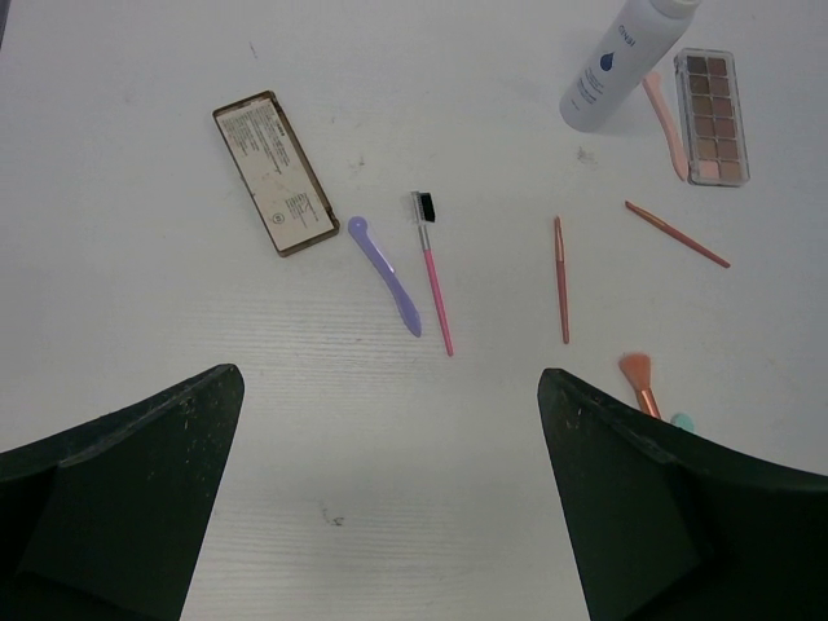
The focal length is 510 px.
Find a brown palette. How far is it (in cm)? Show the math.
Location: (274, 179)
Edge pixels: (246, 186), (306, 158)
Size in pixels = sqrt((306 - 246)**2 + (186 - 158)**2) = 66 px
Physical size ~ 5.1 cm
Distance from the camera = focal length * physical size / size in pixels = 510 * 5.1 / 66 = 39.4 cm
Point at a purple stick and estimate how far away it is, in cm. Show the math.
Location: (386, 274)
Edge pixels: (352, 217), (419, 335)
Size in pixels = sqrt((419 - 352)**2 + (335 - 217)**2) = 136 px
Physical size ~ 10.6 cm
Distance from the camera = focal length * physical size / size in pixels = 510 * 10.6 / 136 = 39.8 cm
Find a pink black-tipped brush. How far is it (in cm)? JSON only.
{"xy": [431, 272], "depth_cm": 39.6}
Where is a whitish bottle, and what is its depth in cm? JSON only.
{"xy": [620, 65], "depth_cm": 35.8}
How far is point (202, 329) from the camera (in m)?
0.370
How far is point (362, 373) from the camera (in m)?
0.377
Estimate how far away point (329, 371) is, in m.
0.374
